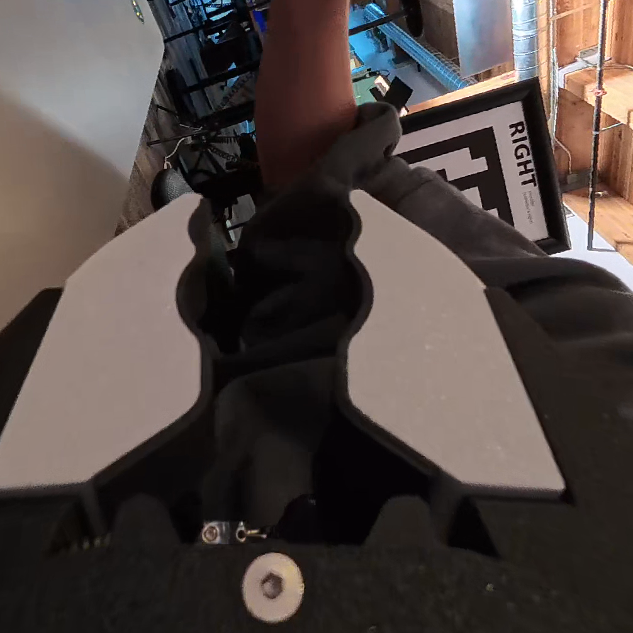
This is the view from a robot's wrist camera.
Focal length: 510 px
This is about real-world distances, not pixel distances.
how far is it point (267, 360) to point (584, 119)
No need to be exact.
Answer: Around 16 ft.
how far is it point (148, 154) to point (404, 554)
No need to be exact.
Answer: Around 9 ft.
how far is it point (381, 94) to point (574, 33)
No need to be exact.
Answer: Around 8 ft.
